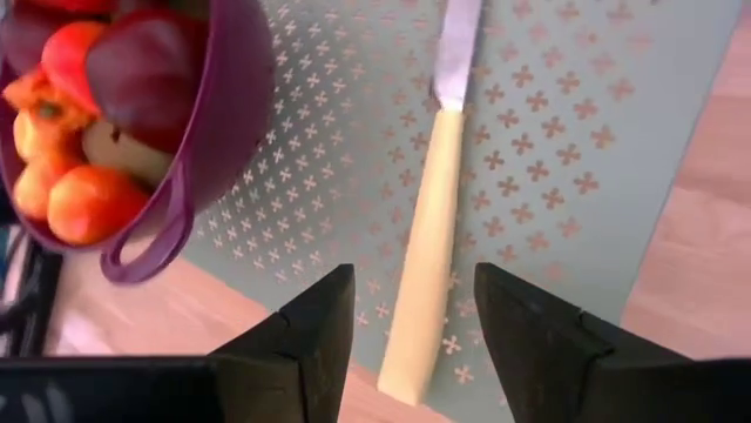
Along the camera's viewing axis, the yellow-handled knife seen at (433, 235) is 6in out.
To center on the yellow-handled knife seen at (433, 235), the arm must translate right.
